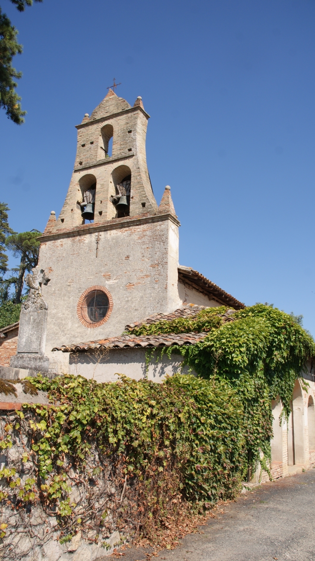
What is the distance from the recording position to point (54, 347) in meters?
11.4

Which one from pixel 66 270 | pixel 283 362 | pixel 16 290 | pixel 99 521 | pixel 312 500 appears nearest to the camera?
pixel 99 521

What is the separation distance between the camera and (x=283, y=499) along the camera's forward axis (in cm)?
800

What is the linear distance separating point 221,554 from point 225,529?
3.17 ft

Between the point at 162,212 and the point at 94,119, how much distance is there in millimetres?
5617

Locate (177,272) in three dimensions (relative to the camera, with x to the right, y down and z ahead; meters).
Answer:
(0.66, -0.24, 12.42)

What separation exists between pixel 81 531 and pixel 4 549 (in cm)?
104

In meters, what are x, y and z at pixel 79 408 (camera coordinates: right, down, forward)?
(-0.86, 1.41, 4.28)

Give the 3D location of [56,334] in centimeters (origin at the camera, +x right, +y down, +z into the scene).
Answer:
(-337, 179, 1289)

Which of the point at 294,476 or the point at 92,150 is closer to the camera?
the point at 294,476

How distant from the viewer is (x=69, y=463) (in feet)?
14.0

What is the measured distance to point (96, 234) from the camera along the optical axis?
13.3 m

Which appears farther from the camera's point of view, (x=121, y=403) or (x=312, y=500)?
(x=312, y=500)

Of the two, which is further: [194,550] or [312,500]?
[312,500]

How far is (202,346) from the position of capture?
8203 mm

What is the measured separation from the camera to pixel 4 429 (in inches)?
143

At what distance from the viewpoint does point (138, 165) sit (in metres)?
13.6

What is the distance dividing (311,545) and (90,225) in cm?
1083

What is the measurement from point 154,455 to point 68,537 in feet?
4.96

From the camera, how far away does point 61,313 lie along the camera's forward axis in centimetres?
1306

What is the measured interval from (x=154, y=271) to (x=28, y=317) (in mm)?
5357

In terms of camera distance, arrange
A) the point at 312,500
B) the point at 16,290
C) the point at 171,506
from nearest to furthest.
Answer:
the point at 171,506 < the point at 312,500 < the point at 16,290

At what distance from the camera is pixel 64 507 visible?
160 inches
